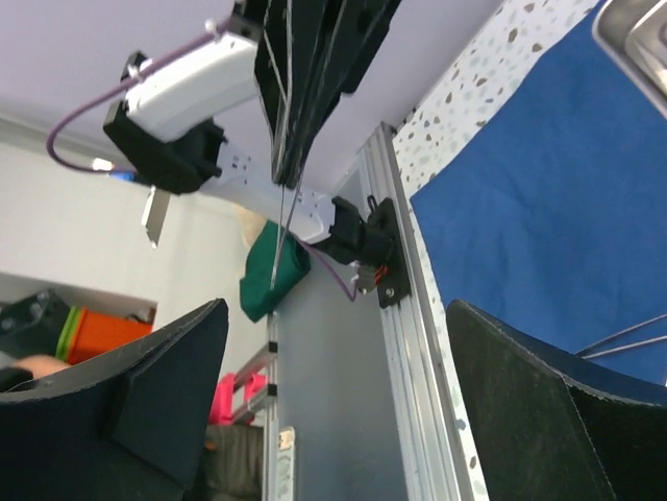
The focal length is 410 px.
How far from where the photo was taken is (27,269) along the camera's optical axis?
6.639ft

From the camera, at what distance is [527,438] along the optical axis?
8.4cm

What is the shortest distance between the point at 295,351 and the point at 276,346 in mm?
112

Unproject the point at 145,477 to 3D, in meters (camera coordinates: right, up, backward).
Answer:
(-0.041, -0.046, -0.084)

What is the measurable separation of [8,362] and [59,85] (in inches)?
79.76

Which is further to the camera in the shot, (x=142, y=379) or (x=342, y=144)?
(x=342, y=144)

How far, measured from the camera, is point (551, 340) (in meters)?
0.402

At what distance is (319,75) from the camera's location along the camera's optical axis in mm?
187

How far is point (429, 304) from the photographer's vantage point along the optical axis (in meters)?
0.582

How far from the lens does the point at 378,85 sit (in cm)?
77.5

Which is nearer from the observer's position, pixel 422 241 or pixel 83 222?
pixel 422 241

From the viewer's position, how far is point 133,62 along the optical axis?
404 millimetres

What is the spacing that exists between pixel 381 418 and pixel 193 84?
497 millimetres

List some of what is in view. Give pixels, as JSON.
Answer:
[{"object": "instrument", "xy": [281, 221]}]

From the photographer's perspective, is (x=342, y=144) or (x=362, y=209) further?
(x=342, y=144)

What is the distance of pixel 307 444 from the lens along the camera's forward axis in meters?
0.762

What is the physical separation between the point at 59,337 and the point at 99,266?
0.400 meters

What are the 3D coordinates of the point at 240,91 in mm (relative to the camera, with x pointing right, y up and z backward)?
(-89, 144, -356)
